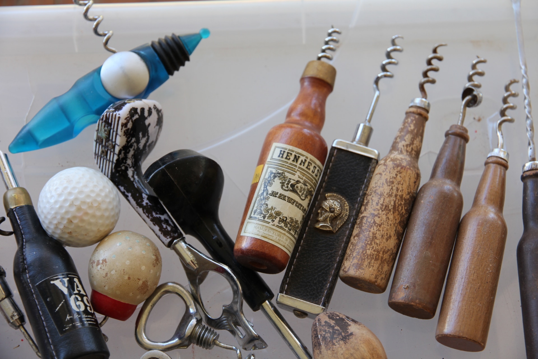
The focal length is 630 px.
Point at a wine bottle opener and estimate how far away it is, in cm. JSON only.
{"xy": [332, 216], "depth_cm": 33.4}
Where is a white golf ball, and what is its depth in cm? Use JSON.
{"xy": [79, 206], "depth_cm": 30.9}
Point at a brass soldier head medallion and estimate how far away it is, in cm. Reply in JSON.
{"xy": [332, 212], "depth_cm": 33.4}
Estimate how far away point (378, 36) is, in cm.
42.1
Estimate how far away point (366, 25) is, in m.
0.420
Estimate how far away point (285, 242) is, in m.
0.322
